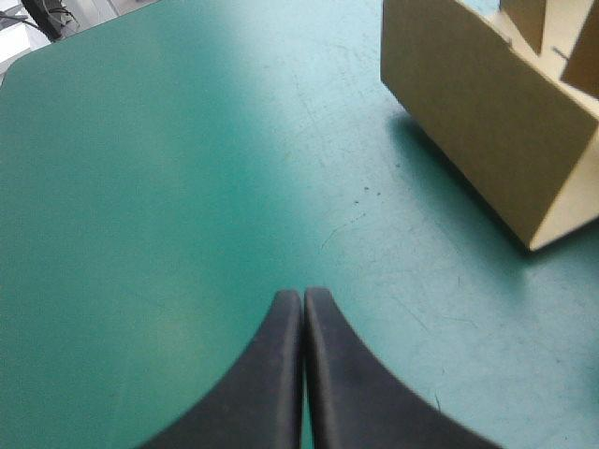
(1) Check if the spot at pixel (300, 123) is closer to camera than the box at (477, 104). True or false?
Solution: False
(2) Estimate how far from the lens the spot at pixel (169, 63) is. Answer in inches.
Solution: 19.7
(3) What is the distance between the camera and the spot at pixel (201, 148)? Answer in inches.
Solution: 15.8
(4) What distance is there between the spot at pixel (528, 401) and the box at (477, 104)? Answer in inches.
Solution: 6.0
(5) Less than 6 inches between the lens and the spot at pixel (97, 300)? True or false?
Solution: False
